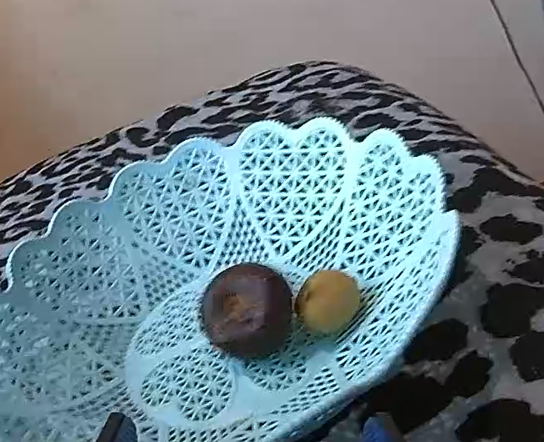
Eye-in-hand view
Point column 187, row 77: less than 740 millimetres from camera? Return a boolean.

False

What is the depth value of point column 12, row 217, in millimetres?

~467 millimetres.

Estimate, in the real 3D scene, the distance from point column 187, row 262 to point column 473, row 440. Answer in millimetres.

~186 millimetres.

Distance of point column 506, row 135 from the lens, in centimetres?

~129.9 centimetres.

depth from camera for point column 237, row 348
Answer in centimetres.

~20.6 centimetres.

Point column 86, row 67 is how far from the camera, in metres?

~1.165 metres.

